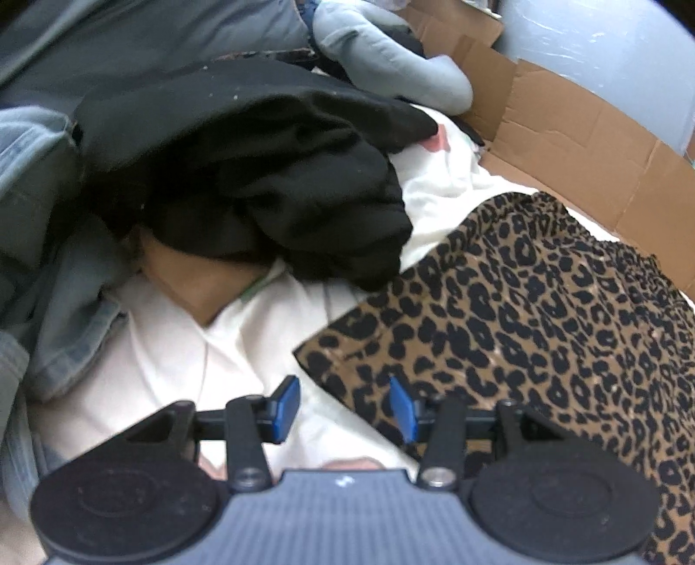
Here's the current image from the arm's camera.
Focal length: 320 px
Work out which of the surface at (332, 110) and the surface at (614, 253) is closer to the camera. Return JSON.
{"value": "surface at (332, 110)"}
Which is nearer to the camera, would you say: the surface at (105, 399) or the surface at (406, 58)? Return JSON.
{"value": "surface at (105, 399)"}
Now determine: the surface at (120, 513) or the surface at (588, 209), which is farther from the camera? Return JSON.
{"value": "surface at (588, 209)"}
What distance separates the surface at (535, 374) from the camera? Measure in centimetres. Return JSON.
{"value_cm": 20.2}
